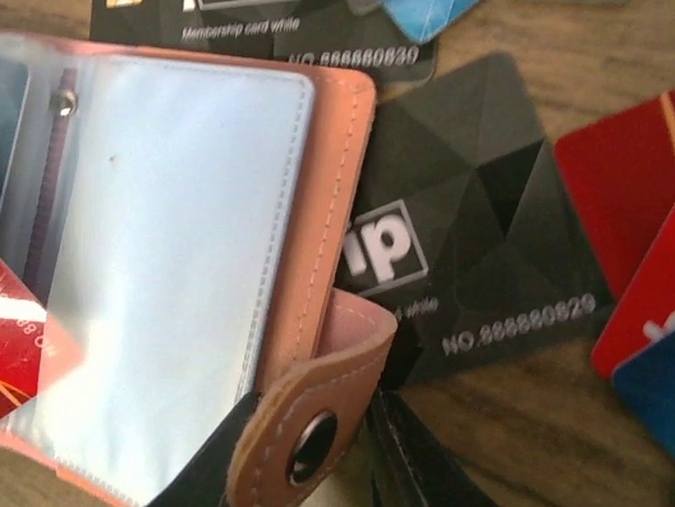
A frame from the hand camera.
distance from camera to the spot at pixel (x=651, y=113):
3 inches.
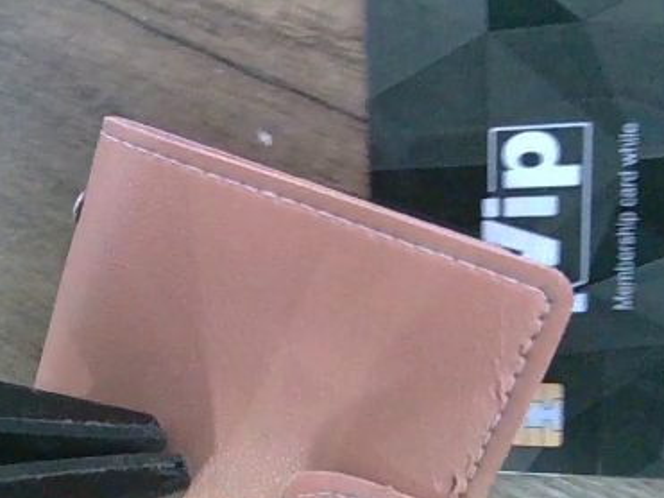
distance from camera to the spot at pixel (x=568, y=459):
5 inches.
